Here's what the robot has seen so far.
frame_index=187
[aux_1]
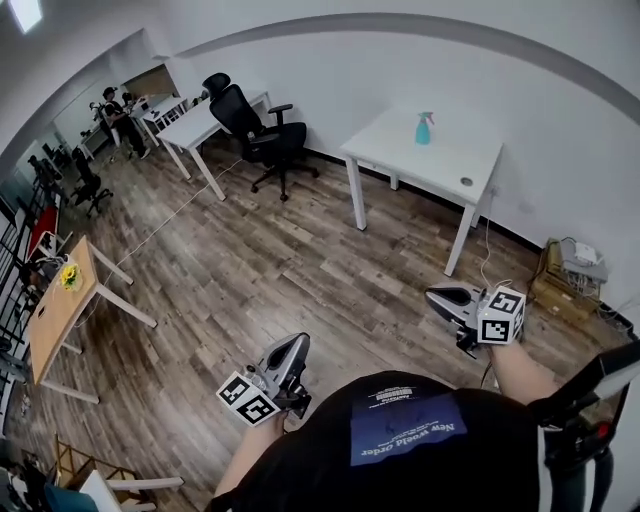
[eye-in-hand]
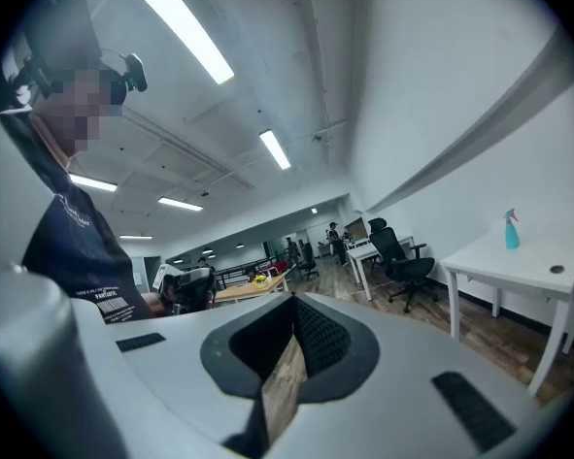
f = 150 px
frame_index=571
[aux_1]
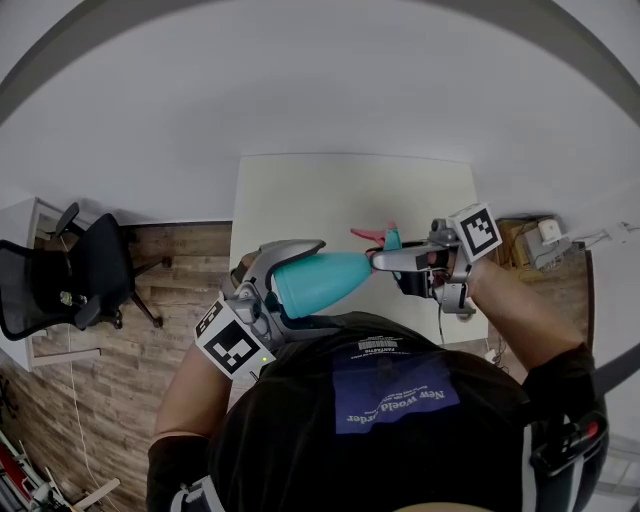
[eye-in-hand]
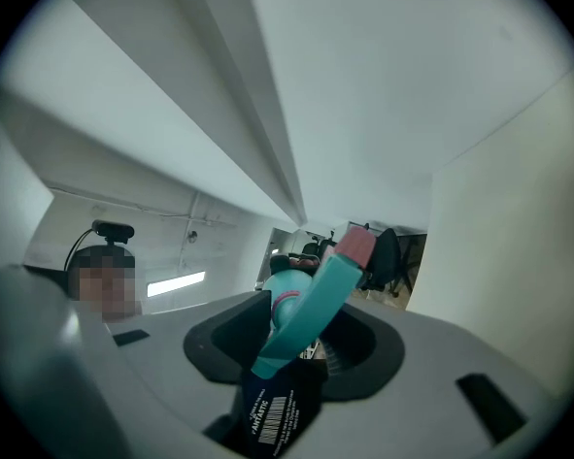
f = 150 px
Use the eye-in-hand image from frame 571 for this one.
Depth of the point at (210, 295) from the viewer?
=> ~12.0 ft
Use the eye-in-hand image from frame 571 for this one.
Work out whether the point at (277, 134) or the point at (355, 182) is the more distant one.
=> the point at (355, 182)
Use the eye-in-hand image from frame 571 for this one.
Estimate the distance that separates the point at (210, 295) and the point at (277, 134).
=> ~14.4 ft
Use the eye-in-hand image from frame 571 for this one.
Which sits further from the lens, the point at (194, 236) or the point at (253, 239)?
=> the point at (253, 239)
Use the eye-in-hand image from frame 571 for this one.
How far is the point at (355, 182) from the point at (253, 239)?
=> ~10.3 ft
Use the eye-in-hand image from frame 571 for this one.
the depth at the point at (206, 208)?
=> ~8.0 ft
